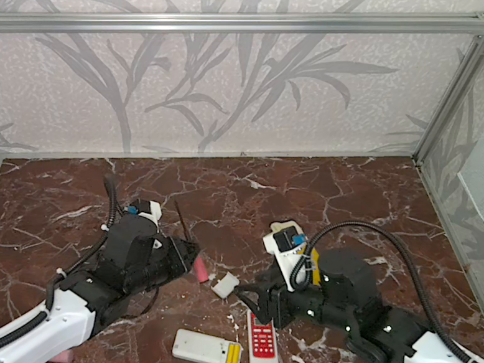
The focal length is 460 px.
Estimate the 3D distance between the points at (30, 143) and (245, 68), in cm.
61.6
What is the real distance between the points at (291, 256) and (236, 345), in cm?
29.2
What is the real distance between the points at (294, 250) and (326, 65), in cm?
57.8
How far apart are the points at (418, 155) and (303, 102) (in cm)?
38.3
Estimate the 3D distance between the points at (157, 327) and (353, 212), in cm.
56.6
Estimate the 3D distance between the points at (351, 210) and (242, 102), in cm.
38.5
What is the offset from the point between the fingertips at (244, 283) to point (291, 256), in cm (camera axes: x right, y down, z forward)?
6.0, -5.9, -8.7
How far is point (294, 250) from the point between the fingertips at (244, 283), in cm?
13.3
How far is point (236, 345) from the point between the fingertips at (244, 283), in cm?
18.4
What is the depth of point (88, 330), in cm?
59.0
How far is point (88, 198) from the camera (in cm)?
116.4
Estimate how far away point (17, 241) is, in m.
1.079
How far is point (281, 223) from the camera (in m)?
1.088
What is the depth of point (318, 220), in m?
1.116
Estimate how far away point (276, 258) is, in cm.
70.6
